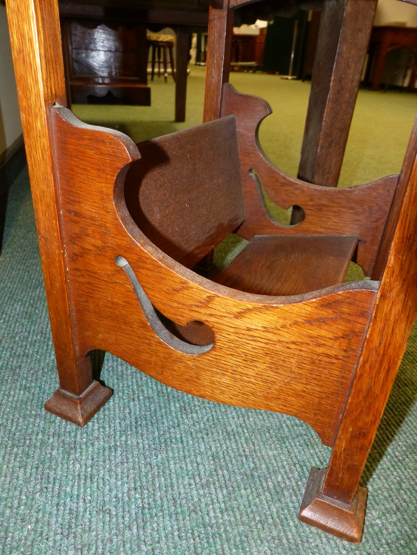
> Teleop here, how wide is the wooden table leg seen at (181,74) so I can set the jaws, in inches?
2.3 inches.
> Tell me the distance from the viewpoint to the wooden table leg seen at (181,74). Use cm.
358.7 centimeters.
